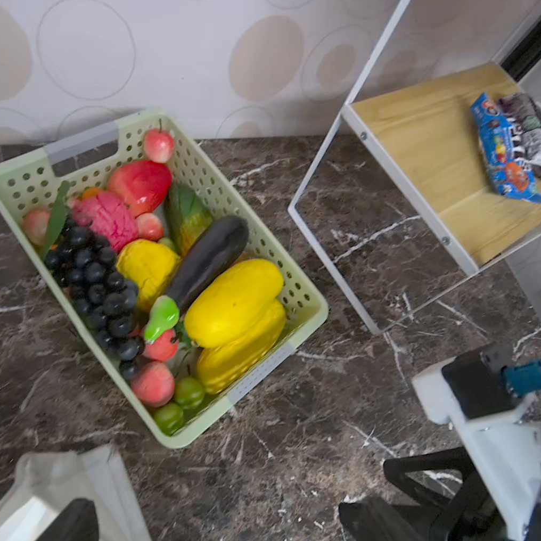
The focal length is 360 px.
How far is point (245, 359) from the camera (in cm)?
37.1
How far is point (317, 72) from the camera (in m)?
0.510
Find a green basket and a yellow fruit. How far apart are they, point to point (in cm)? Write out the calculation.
Green basket: at (23, 182), depth ~ 35.5 cm
Yellow fruit: at (228, 306), depth ~ 32.0 cm
Gap in the image plane ~ 23.5 cm
Depth gap = 35.5 - 32.0 = 3.5 cm
Distance = sqrt(gap in the image plane**2 + depth gap**2) = sqrt(23.5**2 + 3.5**2) = 23.8 cm
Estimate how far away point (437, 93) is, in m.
0.413
